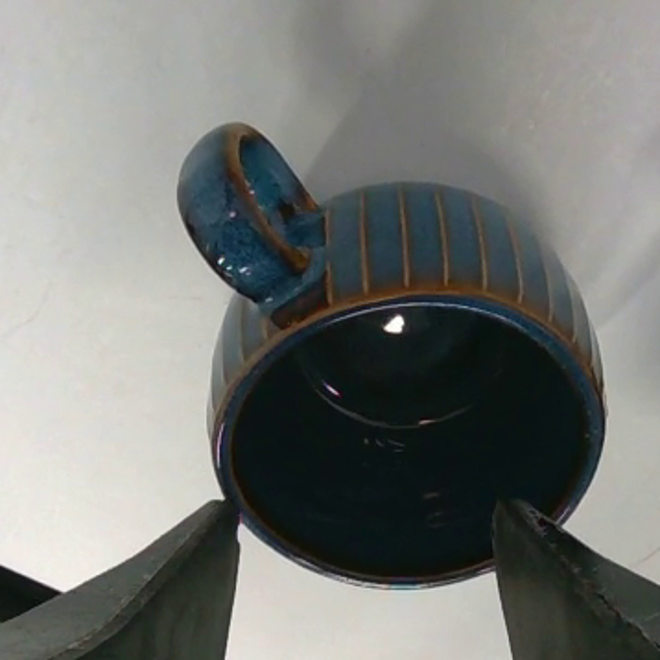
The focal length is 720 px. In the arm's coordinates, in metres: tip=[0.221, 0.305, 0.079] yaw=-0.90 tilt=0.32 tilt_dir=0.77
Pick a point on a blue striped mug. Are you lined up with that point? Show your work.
Blue striped mug: at (408, 380)
Spot straight below the gripper: (372, 393)
Error right in the picture ≈ 0.009 m
Error up in the picture ≈ 0.002 m
Picture right, in the arm's axes = (cos(yaw), sin(yaw)) = (cos(-0.90), sin(-0.90)) = (0.622, -0.783)
Picture up, in the arm's axes = (-sin(yaw), cos(yaw)) = (0.783, 0.622)
Move = error right × picture right + error up × picture up = 0.009 × (0.622, -0.783) + 0.002 × (0.783, 0.622) = (0.007, -0.006) m
Target = tip + move = (0.221, 0.305) + (0.007, -0.006) = (0.228, 0.299) m
Length of the move = √(0.007² + (-0.006)²) = 0.009 m
Lined up (within 0.02 m)? 0.009 < 0.02, so yes
